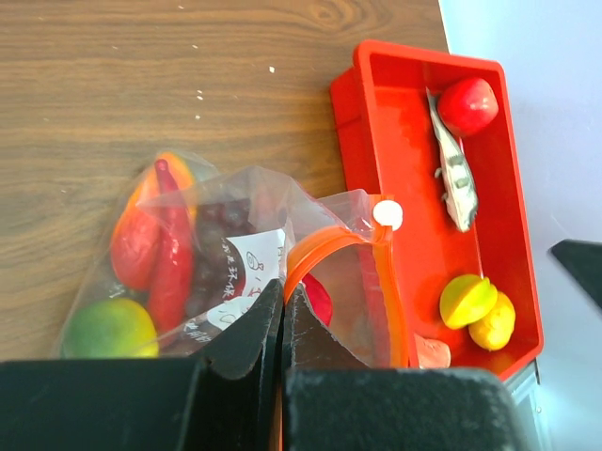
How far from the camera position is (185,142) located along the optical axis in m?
0.349

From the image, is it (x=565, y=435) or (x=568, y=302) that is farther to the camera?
(x=565, y=435)

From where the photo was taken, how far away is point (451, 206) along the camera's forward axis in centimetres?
53.2

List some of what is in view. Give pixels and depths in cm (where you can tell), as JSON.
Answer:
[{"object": "fish", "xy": [456, 169], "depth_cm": 52.0}, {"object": "orange zipper", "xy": [329, 247]}, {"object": "red fruit", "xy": [468, 102], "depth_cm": 50.1}]

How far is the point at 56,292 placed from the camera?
0.285 m

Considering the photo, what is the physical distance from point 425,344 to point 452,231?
0.592 feet

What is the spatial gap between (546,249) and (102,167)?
25.65 inches

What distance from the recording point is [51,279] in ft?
0.930

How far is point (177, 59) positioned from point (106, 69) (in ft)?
0.211

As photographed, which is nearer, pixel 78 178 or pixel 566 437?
pixel 78 178

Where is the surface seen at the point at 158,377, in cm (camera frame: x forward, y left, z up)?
(3.2, 1.3, -1.3)

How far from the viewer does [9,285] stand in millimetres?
269

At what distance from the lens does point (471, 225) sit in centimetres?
58.9

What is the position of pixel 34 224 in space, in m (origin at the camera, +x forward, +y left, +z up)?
(0.280, 0.211, 0.003)

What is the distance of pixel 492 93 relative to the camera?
51.0cm

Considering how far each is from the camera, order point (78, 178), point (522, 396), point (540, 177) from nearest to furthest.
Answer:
1. point (78, 178)
2. point (540, 177)
3. point (522, 396)

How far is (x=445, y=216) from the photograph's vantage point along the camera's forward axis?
55.3 centimetres

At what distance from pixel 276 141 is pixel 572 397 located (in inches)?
26.41
